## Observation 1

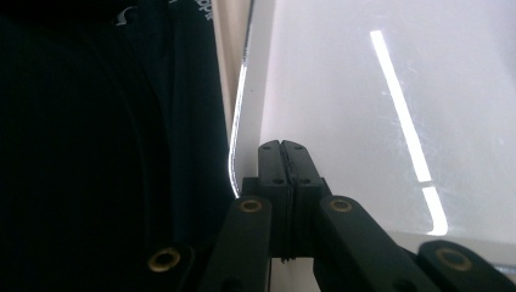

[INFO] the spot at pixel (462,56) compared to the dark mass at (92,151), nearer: the spot at pixel (462,56)
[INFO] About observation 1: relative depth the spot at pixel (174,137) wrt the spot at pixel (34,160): 4.7 cm
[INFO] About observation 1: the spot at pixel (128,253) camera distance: 16.7 cm
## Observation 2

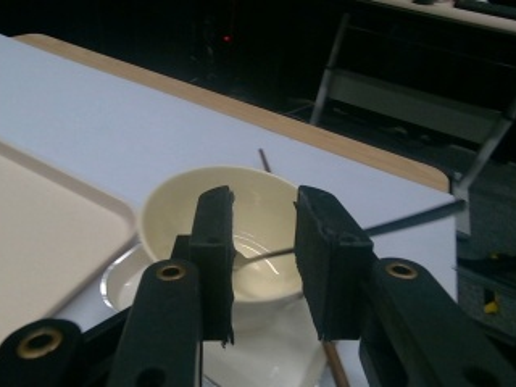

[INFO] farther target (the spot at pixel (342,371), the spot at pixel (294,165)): the spot at pixel (294,165)
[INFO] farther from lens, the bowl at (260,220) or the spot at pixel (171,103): the spot at pixel (171,103)
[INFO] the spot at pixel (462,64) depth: 159.9 cm
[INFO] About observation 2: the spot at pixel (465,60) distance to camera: 158.6 cm
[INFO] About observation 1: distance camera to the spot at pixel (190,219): 17.7 cm
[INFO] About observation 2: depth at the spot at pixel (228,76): 205.0 cm
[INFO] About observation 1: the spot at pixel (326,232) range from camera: 6.5 cm
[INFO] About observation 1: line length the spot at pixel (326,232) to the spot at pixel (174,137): 15.3 cm
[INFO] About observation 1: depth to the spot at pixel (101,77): 19.2 cm
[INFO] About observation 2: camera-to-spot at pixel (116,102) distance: 45.7 cm
